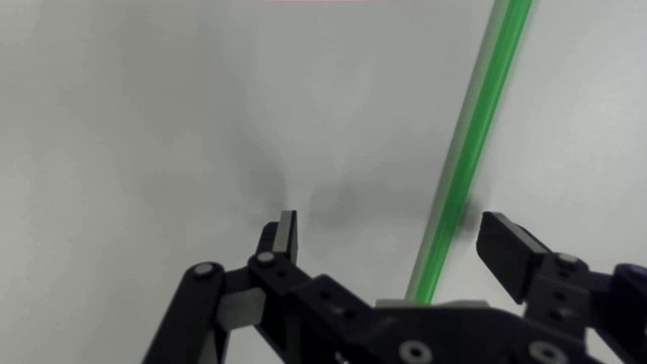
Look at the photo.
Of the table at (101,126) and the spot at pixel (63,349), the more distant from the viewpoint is the spot at pixel (63,349).
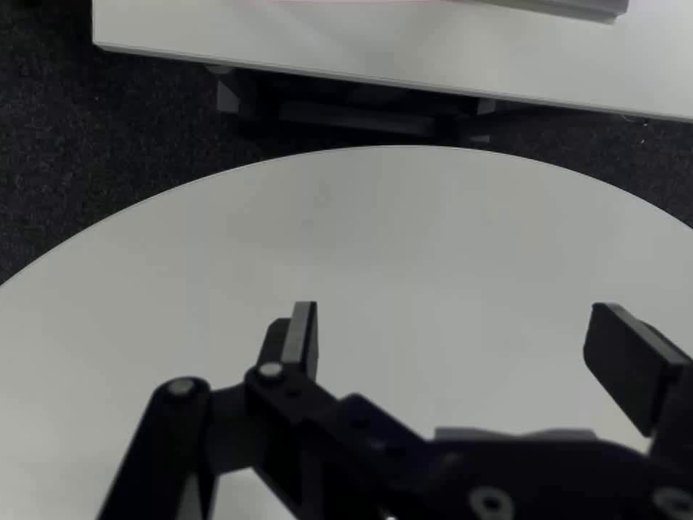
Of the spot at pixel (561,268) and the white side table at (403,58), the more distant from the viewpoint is the spot at pixel (561,268).
